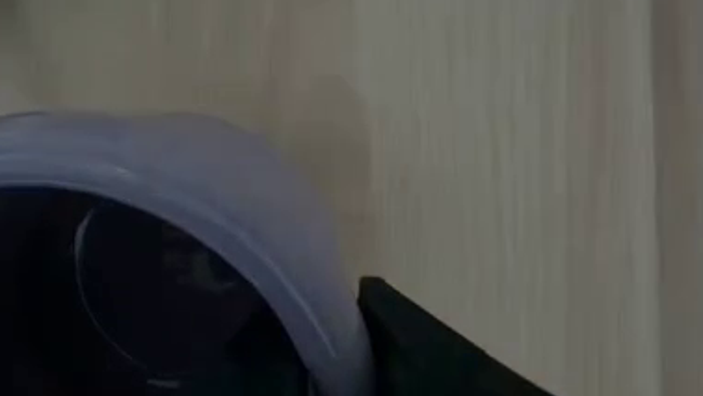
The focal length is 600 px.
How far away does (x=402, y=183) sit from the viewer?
0.185 m

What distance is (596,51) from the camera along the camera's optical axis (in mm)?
193

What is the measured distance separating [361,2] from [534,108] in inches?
2.42

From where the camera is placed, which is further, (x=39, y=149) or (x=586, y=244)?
(x=586, y=244)

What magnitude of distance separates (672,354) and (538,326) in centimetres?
9.2

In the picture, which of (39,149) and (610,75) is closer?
(39,149)

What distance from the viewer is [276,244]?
75 mm

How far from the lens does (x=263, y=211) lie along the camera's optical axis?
78 mm

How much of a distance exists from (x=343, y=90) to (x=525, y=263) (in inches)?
3.06

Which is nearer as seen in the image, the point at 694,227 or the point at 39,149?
the point at 39,149

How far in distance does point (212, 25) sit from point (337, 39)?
3.8 cm

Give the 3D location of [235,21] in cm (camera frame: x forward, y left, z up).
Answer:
(17.9, 3.5, 5.3)

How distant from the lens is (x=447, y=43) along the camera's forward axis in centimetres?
18.5

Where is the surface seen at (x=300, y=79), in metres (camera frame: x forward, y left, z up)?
(0.182, 0.016, 0.036)

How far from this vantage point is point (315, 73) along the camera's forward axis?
18.2cm

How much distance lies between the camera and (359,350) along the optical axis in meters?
0.079

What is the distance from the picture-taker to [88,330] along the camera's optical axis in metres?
0.135

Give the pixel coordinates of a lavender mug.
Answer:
[60,183]
